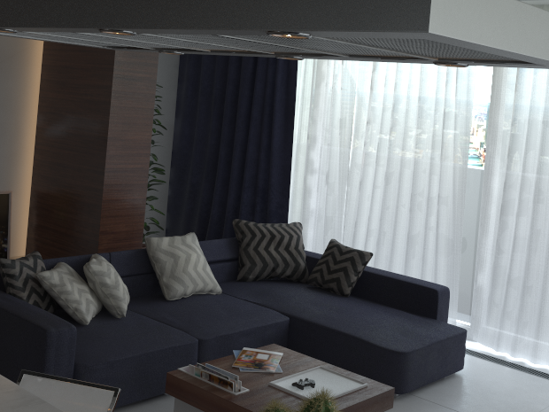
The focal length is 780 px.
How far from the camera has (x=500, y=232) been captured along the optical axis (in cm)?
581

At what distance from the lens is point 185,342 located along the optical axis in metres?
4.58

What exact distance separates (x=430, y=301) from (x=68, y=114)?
3316 mm

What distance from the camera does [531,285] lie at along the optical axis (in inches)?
226

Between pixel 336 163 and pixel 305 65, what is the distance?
948 mm

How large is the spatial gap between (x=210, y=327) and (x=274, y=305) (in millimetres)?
724

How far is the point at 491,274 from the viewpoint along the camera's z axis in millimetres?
5940

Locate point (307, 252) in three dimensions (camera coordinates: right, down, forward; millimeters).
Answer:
(265, 368, 6367)

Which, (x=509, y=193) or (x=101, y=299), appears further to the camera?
(x=509, y=193)

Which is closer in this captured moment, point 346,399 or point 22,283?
point 346,399

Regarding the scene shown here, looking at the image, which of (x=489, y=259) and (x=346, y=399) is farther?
(x=489, y=259)

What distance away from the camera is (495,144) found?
229 inches

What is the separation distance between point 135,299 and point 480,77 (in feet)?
10.1

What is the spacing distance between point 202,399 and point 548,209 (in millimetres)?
3054

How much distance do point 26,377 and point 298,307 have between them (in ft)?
9.30

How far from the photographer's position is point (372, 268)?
236 inches

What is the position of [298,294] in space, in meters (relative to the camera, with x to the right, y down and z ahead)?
(0.17, 0.62, 5.71)

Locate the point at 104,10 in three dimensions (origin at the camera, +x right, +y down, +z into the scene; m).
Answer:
(-0.24, -0.27, 1.06)

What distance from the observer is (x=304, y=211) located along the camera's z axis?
7093 mm

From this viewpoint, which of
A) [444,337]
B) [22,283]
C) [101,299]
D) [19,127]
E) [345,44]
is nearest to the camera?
[345,44]

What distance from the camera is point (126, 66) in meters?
6.24

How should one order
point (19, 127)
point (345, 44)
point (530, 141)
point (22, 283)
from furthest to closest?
point (19, 127), point (530, 141), point (22, 283), point (345, 44)

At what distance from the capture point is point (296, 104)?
7126 millimetres
